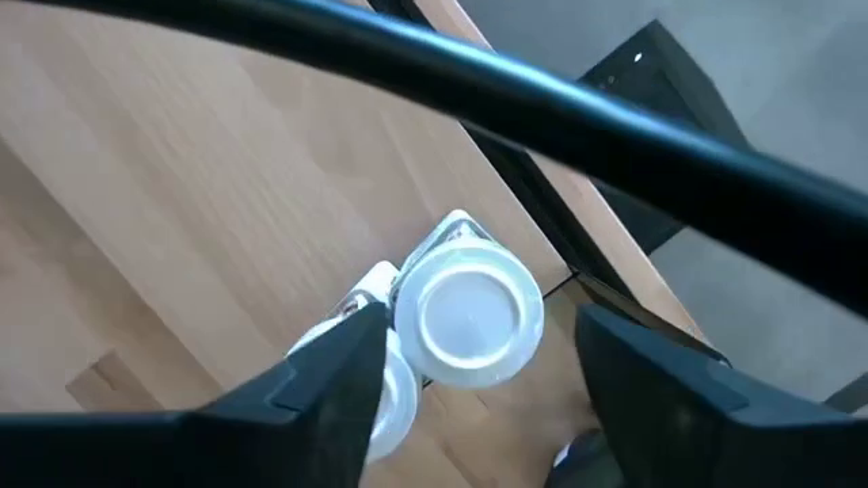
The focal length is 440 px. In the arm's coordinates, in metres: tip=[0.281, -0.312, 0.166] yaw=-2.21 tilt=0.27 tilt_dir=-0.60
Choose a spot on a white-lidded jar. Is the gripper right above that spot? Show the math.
White-lidded jar: pixel (465, 290)
Going straight down, the gripper lands at: (474, 299)
Offset right in the picture: about -0.002 m
Offset up in the picture: about 0.002 m
Picture right, in the arm's axes = (cos(yaw), sin(yaw)) = (cos(-2.21), sin(-2.21)) = (-0.597, -0.803)
Picture up, in the arm's axes = (-sin(yaw), cos(yaw)) = (0.803, -0.597)
Move = offset right * picture right + offset up * picture up = -0.002 * (-0.597, -0.803) + 0.002 * (0.803, -0.597) = (0.003, 0.000) m
Target = tip + move = (0.281, -0.312) + (0.003, 0.000) = (0.284, -0.312) m
Length of the move = sqrt(0.003^2 + 0.000^2) = 0.003 m
Lined up (within 0.02 m)? 0.003 < 0.02, so yes
